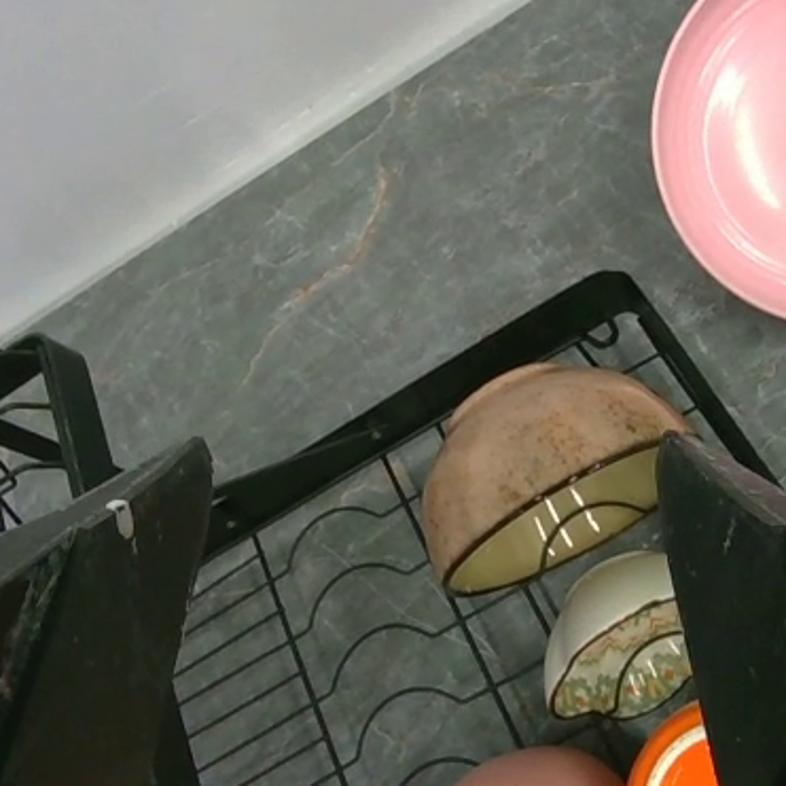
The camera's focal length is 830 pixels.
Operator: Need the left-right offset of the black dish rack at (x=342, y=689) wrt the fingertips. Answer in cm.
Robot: 5.0 left
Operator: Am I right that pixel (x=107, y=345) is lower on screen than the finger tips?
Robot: no
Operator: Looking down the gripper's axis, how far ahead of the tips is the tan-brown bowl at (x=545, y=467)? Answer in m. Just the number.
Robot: 0.085
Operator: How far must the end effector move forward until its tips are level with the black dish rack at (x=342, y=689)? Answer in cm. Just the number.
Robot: 6.0
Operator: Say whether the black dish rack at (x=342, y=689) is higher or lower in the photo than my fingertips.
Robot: lower
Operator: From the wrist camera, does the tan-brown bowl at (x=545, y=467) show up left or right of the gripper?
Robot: right
